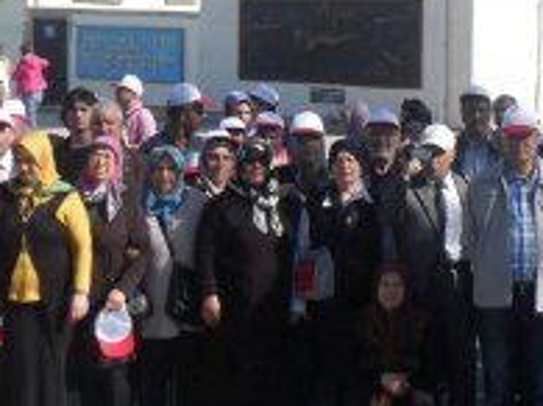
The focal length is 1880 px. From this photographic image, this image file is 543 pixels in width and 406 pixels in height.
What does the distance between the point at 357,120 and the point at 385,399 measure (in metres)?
3.41

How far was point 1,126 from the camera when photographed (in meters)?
10.3

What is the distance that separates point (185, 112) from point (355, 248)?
3.00m

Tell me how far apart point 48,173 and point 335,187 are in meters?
1.52

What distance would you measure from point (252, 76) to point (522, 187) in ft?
88.0

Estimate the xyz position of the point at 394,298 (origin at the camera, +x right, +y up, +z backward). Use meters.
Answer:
(0.63, -0.50, -9.70)

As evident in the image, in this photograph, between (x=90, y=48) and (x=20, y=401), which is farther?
(x=90, y=48)

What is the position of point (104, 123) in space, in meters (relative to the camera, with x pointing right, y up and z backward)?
(-0.99, 0.47, -11.20)

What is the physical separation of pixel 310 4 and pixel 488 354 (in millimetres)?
26059

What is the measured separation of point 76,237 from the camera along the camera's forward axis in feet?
31.8

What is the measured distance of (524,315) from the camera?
30.9 ft

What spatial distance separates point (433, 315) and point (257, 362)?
0.97m

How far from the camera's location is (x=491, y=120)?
12717mm

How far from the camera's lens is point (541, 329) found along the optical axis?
30.8 feet

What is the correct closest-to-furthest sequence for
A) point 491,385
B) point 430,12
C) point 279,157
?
point 491,385 → point 279,157 → point 430,12

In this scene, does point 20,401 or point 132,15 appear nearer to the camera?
point 20,401

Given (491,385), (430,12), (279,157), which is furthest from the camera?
(430,12)

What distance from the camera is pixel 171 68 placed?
37.6 m

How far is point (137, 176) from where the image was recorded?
418 inches

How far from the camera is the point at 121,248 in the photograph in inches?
391

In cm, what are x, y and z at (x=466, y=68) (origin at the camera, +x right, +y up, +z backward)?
(341, 236, -3267)

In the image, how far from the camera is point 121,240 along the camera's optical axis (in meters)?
9.94
